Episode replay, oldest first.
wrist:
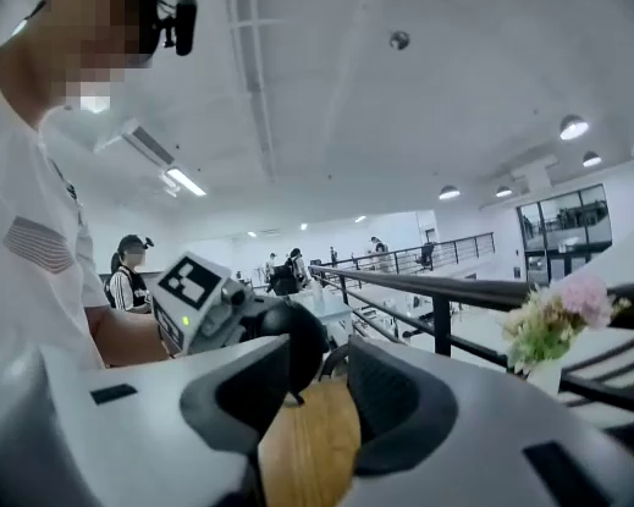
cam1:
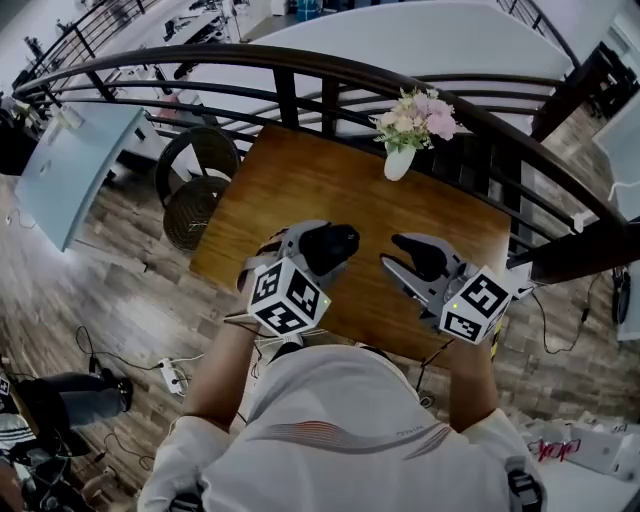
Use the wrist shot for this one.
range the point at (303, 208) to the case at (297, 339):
180 inches
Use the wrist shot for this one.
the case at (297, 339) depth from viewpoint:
8 inches
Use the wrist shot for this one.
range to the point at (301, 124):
106 inches
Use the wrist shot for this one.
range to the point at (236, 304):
8 inches
